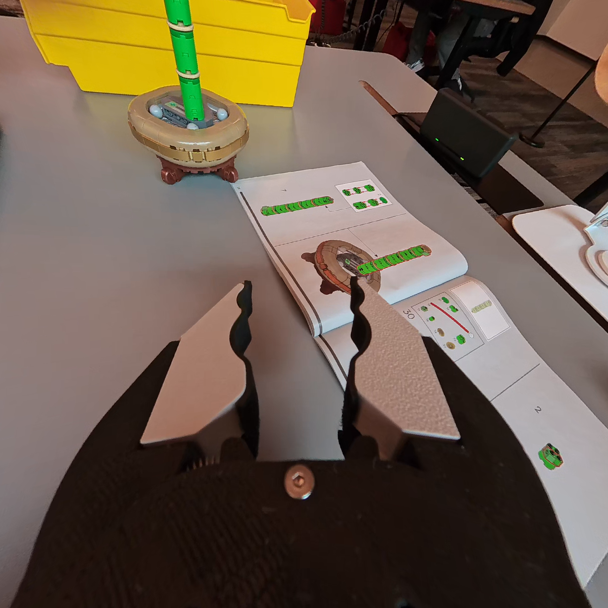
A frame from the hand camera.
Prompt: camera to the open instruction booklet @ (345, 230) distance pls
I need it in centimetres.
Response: 26.0 centimetres.

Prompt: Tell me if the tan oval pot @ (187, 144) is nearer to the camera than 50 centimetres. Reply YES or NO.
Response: YES.

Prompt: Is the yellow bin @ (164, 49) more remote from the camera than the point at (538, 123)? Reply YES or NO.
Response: NO.

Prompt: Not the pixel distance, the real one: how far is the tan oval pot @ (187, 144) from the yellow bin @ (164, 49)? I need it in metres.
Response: 0.187 metres.

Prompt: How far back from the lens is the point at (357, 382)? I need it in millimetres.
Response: 75 millimetres.

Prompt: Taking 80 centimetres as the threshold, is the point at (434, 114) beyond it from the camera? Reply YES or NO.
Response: NO.

